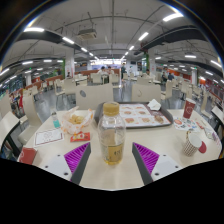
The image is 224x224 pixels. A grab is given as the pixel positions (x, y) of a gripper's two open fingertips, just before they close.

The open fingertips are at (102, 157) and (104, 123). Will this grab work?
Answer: No

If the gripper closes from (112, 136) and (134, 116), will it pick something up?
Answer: No

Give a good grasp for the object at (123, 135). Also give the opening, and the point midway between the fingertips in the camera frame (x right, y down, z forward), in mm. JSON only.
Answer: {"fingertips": [[96, 113], [128, 127]], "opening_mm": 86, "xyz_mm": [-4, 16, 175]}

